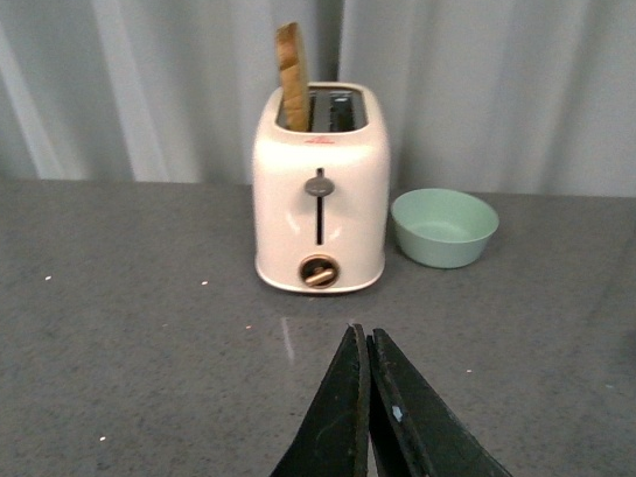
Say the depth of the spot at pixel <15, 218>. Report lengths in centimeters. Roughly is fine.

About 62 centimeters

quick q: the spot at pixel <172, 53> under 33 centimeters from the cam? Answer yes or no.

No

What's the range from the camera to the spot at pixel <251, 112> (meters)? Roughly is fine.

About 0.62 meters

